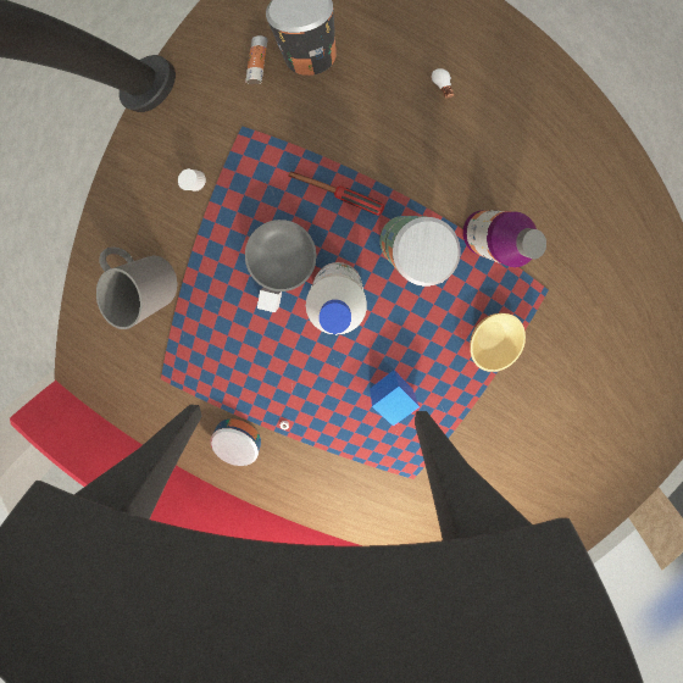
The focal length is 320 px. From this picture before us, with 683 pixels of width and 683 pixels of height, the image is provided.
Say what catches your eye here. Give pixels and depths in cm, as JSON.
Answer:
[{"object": "can", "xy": [421, 248], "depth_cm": 27.4}, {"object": "bowl", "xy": [281, 255], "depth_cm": 39.3}, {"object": "cube", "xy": [268, 300], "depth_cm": 39.5}, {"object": "mug", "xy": [123, 293], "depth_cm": 38.0}, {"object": "bottle", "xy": [336, 296], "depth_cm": 30.0}, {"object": "screwdriver", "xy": [345, 194], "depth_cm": 35.1}]

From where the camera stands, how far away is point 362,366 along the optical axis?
0.459m

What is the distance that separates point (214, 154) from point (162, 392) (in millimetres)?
392

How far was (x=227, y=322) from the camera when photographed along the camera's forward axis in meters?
0.434

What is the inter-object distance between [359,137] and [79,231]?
46.0 centimetres

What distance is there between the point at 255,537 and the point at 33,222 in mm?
1738

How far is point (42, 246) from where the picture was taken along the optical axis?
1015mm

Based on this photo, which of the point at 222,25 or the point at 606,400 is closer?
the point at 222,25

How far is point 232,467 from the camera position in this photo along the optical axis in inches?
21.71

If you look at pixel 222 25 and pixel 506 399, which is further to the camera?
pixel 506 399

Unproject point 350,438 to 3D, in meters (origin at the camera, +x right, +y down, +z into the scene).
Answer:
(0.015, 0.162, 0.512)

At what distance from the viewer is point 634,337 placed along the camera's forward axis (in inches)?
17.18

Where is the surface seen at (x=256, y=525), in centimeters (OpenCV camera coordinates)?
(-18.1, 39.2, 58.2)

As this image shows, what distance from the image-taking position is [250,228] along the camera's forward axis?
382 mm

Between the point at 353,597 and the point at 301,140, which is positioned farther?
the point at 301,140

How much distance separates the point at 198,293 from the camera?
1.366ft

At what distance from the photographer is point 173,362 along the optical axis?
46.1cm

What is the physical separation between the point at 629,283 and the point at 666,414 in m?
0.496
